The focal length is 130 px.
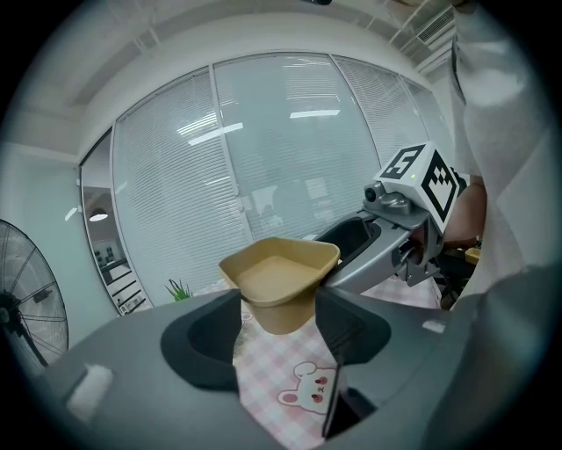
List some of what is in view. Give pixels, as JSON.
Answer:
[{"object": "container", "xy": [281, 277]}]

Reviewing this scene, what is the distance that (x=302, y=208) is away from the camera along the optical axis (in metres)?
0.852

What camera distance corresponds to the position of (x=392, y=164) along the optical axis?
12.9 centimetres

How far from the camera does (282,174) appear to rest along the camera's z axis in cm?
81.1

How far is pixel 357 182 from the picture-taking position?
0.874 metres

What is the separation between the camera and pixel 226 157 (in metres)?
0.754

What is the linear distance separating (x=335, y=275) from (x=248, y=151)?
34.54 inches

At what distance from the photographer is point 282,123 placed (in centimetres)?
76.6

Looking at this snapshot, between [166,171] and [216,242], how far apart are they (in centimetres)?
63.3

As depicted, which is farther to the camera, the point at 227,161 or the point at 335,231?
the point at 227,161

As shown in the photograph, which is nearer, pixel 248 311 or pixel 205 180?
pixel 248 311

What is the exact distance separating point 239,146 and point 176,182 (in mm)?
502

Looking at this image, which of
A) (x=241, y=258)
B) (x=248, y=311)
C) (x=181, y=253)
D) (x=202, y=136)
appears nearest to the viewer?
(x=241, y=258)

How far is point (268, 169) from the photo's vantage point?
2.615 feet

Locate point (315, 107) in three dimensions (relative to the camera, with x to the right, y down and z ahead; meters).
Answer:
(0.248, -0.857, 0.772)

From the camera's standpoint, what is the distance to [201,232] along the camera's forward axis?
80.3 centimetres

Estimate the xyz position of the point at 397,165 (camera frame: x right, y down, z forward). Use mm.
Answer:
(135, -68, 118)

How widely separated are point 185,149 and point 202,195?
1.188 feet
